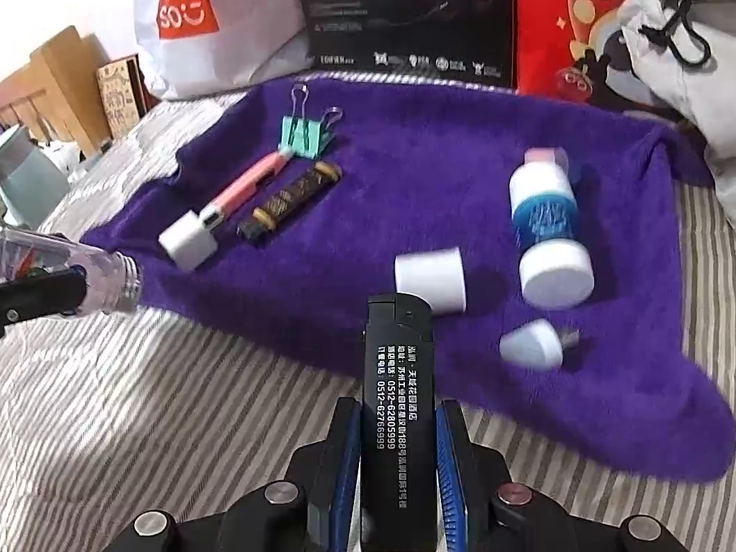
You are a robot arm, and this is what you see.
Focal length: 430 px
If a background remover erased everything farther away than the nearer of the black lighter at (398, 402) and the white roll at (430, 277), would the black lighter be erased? no
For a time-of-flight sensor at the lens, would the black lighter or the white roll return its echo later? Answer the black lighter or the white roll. the white roll
